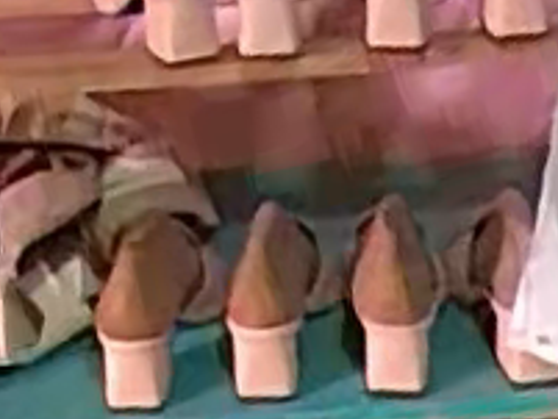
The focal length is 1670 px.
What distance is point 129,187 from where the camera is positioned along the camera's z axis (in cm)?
139.1

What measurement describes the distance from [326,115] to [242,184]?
23.1 centimetres

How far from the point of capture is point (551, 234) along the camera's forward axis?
125.7 cm

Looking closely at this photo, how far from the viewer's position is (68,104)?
1.368 meters

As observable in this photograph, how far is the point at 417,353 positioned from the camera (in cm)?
132.3

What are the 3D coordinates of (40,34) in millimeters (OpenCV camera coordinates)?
(-216, -158, 1500)

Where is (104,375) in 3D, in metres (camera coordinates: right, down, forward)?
(-0.137, 0.131, 1.314)

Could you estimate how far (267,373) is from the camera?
130.7 cm

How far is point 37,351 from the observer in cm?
137.4

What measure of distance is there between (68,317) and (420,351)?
0.294 metres

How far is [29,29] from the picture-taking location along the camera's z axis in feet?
4.885

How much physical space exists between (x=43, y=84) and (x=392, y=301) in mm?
330

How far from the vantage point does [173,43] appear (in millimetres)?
1342

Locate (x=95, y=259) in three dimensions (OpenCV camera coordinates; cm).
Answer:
(-15.1, 4.1, 137.7)

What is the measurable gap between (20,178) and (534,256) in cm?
41.8

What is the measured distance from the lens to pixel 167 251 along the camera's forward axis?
1394mm
